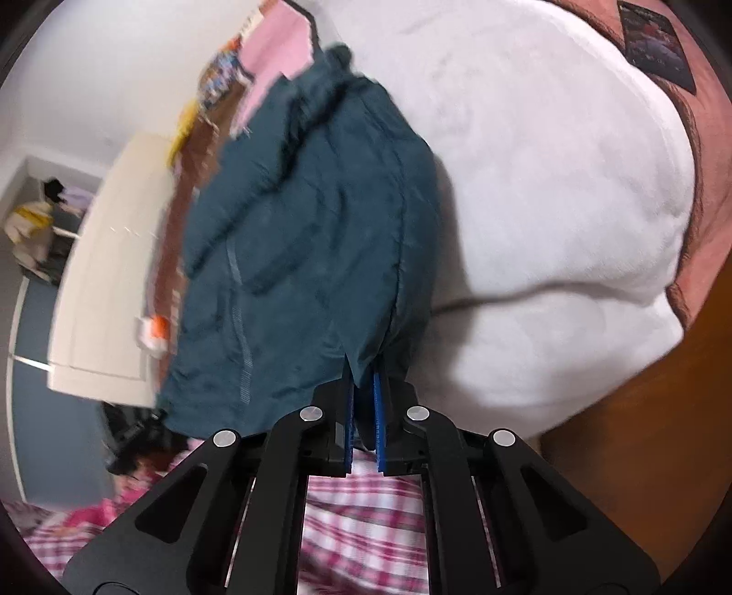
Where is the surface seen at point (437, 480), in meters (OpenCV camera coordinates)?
(0.018, 0.045, 0.055)

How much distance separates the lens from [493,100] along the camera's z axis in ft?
0.50

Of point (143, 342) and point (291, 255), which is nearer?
point (291, 255)

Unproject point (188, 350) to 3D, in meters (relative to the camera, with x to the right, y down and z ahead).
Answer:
(-0.294, 0.096, 0.397)

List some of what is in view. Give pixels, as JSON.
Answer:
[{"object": "cream cabinet", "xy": [109, 269]}, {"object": "white wall", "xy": [100, 68]}]

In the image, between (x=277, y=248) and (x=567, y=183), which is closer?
(x=567, y=183)

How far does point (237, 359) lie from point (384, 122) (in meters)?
0.29

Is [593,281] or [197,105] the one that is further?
[197,105]

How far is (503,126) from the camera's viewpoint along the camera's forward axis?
0.14 metres

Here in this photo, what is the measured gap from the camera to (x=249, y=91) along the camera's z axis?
84.0cm

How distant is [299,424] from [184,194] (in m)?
1.34

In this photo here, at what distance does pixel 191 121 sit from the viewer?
1137 millimetres

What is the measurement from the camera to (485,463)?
0.06 metres

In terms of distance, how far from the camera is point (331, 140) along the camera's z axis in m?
0.25

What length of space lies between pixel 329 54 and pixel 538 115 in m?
0.30

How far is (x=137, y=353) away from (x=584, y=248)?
147.6 cm

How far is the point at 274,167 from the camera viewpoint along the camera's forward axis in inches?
11.09

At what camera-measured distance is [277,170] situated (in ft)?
0.92
